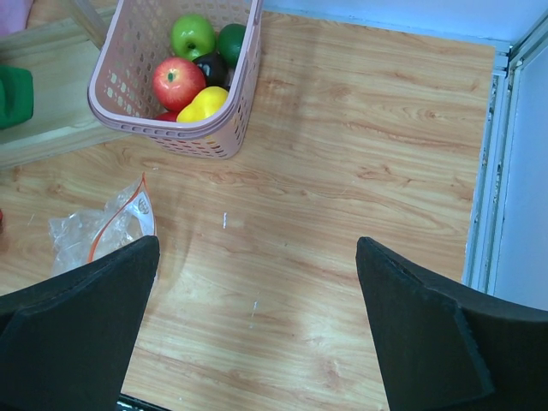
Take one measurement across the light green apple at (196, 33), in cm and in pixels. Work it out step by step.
Real size ~ 7.4 cm
Edge pixels: (171, 44), (211, 27)
Apparent size = sqrt((211 - 171)**2 + (44 - 27)**2) = 43 px
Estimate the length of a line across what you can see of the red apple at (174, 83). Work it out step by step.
Real size ~ 7.5 cm
Edge pixels: (158, 100), (194, 64)
Apparent size = sqrt((194 - 158)**2 + (100 - 64)**2) = 51 px
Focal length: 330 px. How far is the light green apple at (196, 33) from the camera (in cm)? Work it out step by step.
Distance = focal length * real size / apparent size = 330 * 7.4 / 43 = 56.8 cm
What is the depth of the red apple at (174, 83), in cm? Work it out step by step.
Distance = focal length * real size / apparent size = 330 * 7.5 / 51 = 48.5 cm
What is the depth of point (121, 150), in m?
0.60
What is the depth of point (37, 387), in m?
0.07
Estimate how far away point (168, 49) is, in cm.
58.1
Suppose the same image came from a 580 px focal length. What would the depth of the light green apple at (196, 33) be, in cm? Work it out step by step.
Distance = focal length * real size / apparent size = 580 * 7.4 / 43 = 99.8 cm
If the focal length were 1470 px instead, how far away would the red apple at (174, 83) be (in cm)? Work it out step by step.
Distance = focal length * real size / apparent size = 1470 * 7.5 / 51 = 216.2 cm
